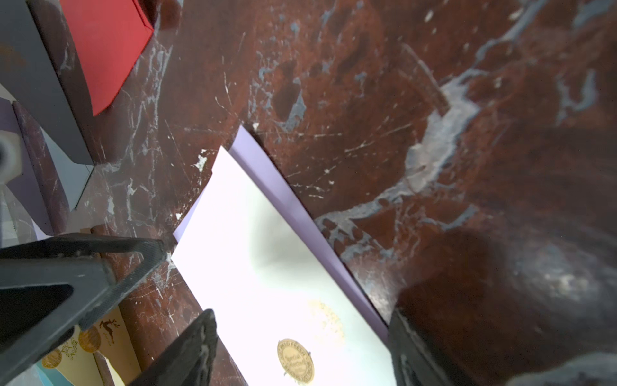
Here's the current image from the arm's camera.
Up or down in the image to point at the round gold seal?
Down

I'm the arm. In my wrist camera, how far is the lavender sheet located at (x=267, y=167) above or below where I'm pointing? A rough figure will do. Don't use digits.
Up by five centimetres

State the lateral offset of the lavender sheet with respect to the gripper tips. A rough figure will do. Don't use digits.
Left by two centimetres

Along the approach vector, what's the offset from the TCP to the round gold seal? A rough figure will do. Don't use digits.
One centimetre

